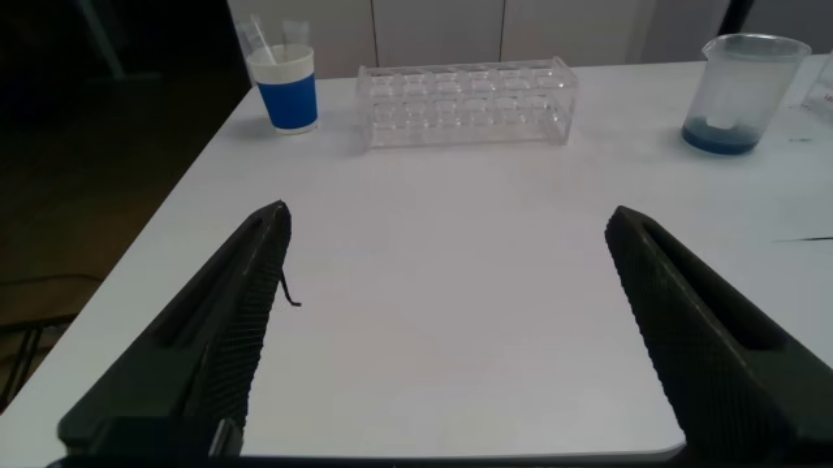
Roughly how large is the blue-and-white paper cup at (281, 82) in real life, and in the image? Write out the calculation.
Real span ≈ 10.4 cm
Endpoints: (279, 46), (285, 133)
Apparent span = √((285 − 279)² + (133 − 46)²) = 87 px
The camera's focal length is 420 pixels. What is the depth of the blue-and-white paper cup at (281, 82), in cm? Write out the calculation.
Distance = focal length × real span / apparent span = 420 × 10.4 / 87 = 50.2 cm
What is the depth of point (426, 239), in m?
0.37
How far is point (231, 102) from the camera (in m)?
2.59
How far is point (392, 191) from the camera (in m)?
0.43
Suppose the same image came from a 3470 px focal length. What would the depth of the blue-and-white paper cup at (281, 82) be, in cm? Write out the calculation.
Distance = focal length × real span / apparent span = 3470 × 10.4 / 87 = 414.8 cm
